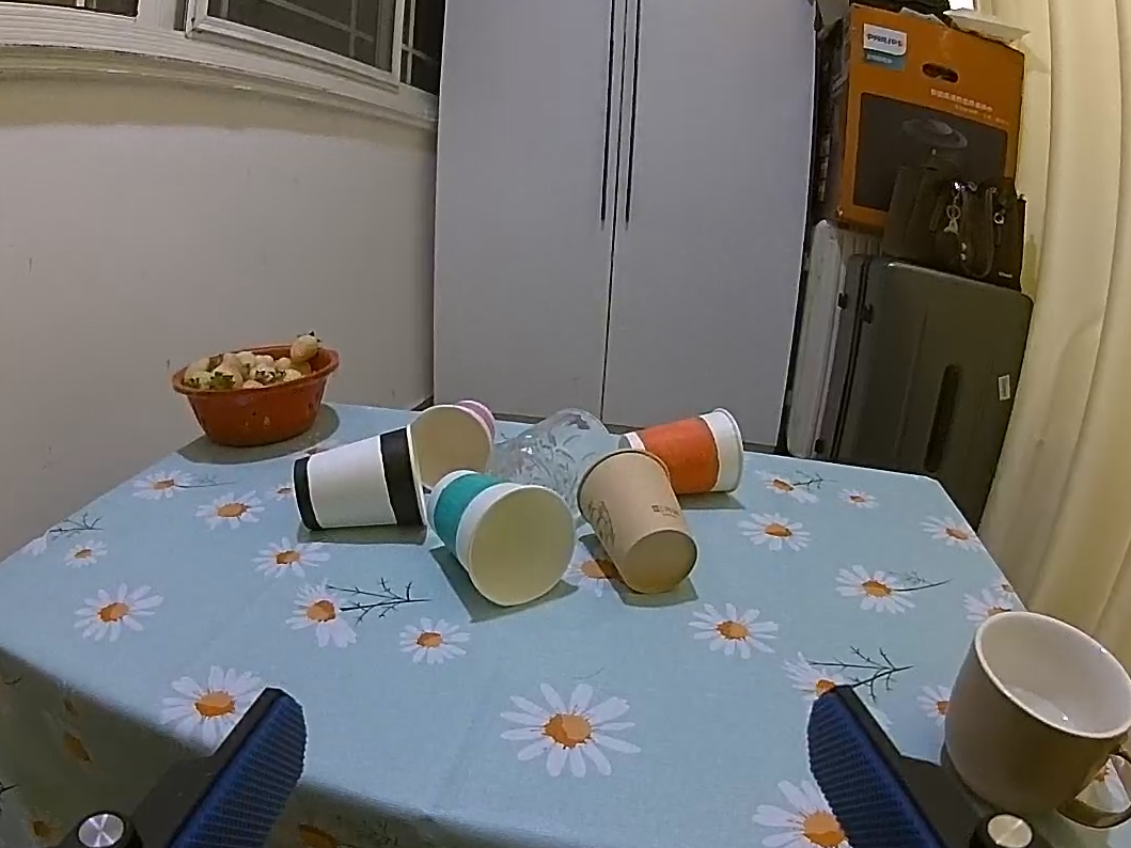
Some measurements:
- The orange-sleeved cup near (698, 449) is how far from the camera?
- The camera is 0.522 m from the orange-sleeved cup near (698, 449).
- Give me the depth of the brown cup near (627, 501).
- Close to 0.421 m.
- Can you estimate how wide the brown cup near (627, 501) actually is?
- Looks like 0.056 m.
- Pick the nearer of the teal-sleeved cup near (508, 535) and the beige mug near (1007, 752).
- The beige mug.
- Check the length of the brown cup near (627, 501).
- 0.101 m.
